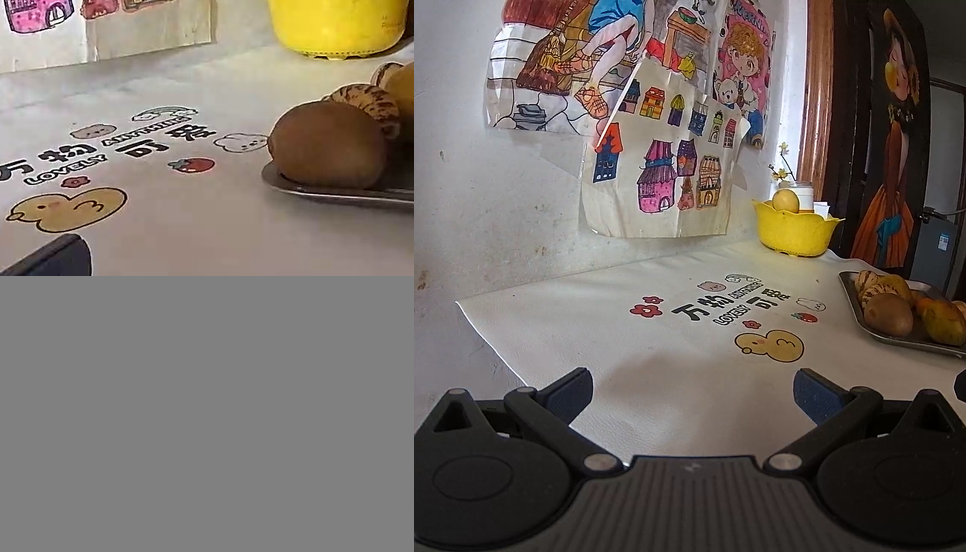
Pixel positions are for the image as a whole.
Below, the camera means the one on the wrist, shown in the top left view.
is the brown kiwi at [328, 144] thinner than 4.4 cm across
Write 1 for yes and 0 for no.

0

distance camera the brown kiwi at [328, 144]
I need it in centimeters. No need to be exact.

about 29 cm

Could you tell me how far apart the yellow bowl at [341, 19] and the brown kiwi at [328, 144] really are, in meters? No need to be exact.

about 0.36 m

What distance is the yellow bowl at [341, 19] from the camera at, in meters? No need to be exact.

about 0.62 m

